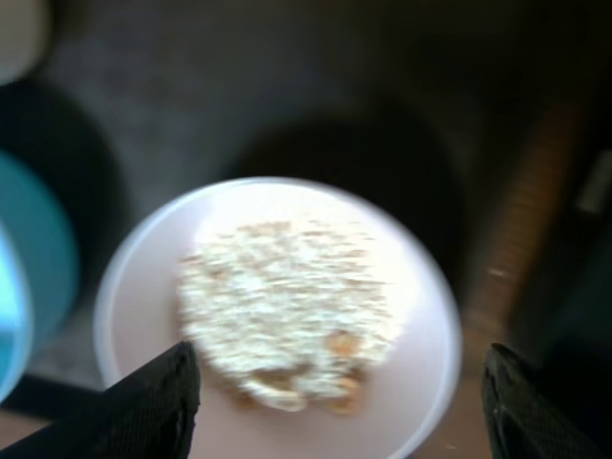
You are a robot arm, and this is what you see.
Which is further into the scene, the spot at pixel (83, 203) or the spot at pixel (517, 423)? The spot at pixel (83, 203)
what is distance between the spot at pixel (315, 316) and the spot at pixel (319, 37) 0.109 meters
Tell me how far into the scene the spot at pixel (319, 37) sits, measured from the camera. 0.156 meters
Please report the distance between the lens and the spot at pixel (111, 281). 0.140 meters
